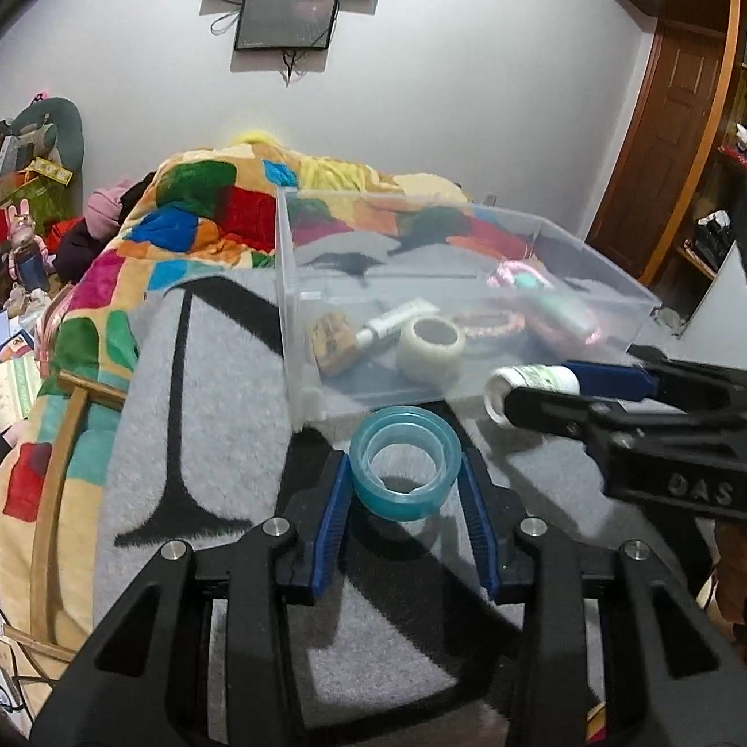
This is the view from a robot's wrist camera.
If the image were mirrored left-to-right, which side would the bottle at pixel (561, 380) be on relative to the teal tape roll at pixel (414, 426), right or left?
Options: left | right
left

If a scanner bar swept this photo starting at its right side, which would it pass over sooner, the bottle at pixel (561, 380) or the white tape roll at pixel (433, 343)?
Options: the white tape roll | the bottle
the bottle

